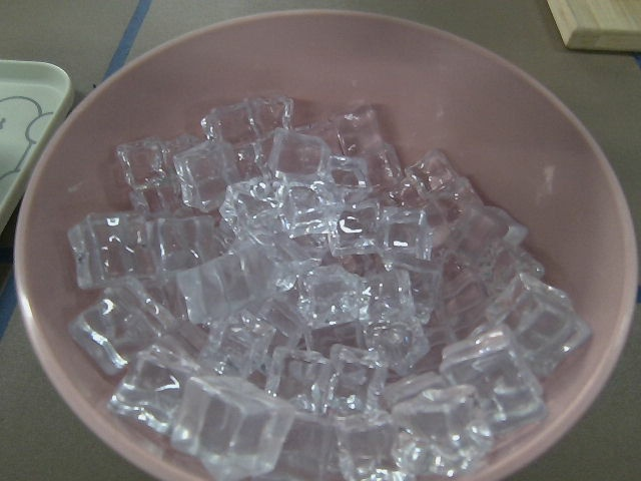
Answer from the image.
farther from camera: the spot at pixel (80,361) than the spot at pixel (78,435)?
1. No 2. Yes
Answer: 1. No
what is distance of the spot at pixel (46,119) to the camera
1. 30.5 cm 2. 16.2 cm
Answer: 1. 30.5 cm
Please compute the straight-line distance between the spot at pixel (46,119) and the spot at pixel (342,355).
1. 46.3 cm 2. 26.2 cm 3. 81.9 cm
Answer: 2. 26.2 cm
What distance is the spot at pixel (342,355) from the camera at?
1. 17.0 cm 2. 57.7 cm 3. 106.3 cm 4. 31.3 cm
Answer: 1. 17.0 cm
